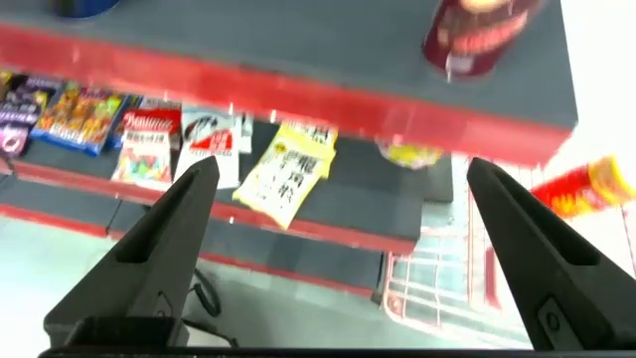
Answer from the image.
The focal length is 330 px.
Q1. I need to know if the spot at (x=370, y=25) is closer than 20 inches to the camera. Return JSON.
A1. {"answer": true}

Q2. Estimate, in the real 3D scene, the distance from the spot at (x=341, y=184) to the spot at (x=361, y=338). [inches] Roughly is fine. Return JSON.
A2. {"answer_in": 25}

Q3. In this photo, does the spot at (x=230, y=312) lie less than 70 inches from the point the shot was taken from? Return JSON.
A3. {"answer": true}

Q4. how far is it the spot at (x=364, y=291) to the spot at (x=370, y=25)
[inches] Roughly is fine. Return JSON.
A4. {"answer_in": 35}

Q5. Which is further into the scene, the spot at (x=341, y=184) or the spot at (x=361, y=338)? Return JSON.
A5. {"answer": "spot at (x=361, y=338)"}

